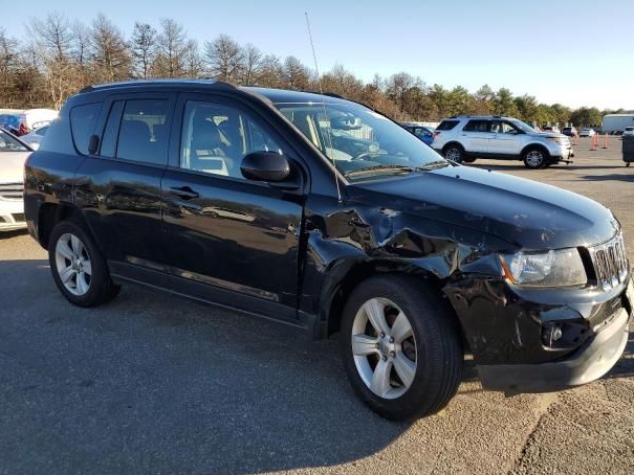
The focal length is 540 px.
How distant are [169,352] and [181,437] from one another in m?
1.16

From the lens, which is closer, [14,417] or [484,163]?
[14,417]

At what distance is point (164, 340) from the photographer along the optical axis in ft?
13.6

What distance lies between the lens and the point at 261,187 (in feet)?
11.2

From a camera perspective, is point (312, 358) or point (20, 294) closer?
point (312, 358)

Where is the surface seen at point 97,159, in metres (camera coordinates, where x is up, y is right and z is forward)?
(0.65, -1.83, 4.49)

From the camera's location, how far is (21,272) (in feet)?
20.0

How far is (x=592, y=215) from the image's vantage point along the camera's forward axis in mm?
3082

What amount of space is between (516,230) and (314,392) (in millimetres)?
1569

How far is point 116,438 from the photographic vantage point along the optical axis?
2.85 m

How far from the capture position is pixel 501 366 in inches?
103

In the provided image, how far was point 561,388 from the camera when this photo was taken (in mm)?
2575

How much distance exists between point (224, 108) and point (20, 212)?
4.97m

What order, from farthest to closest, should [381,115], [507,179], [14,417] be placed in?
1. [381,115]
2. [507,179]
3. [14,417]

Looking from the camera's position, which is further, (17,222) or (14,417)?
(17,222)

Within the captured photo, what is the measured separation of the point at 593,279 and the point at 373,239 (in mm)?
1136

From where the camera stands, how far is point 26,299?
5119 millimetres

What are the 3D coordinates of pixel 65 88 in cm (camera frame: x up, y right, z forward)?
(1221, -2056, 4405)

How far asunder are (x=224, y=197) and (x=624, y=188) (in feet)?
43.4

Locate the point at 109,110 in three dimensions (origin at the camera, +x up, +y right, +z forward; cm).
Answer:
(107, -174, 452)

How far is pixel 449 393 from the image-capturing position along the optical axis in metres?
2.78

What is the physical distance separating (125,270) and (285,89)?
197cm

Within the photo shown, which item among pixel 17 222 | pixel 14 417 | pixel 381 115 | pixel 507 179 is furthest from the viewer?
pixel 17 222
